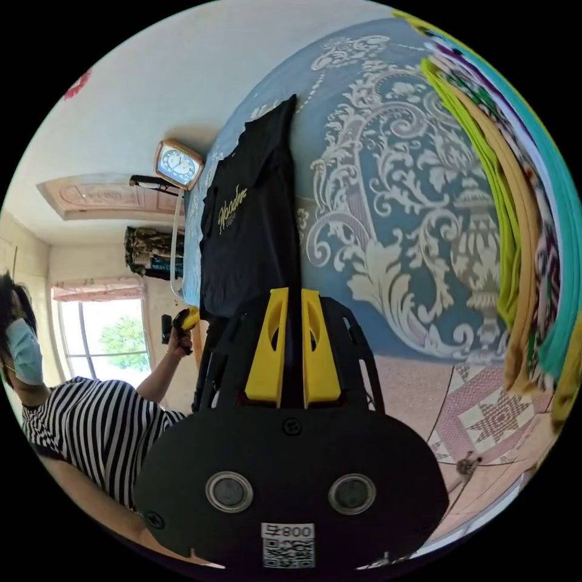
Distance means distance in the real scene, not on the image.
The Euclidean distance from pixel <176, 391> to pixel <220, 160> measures 475.3 cm.
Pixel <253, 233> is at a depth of 42.0 cm.
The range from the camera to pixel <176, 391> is 325.2 cm.
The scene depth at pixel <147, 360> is 301.7 cm.
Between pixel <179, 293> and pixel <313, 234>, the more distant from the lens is pixel <179, 293>.
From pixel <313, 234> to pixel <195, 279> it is 92.7 cm.
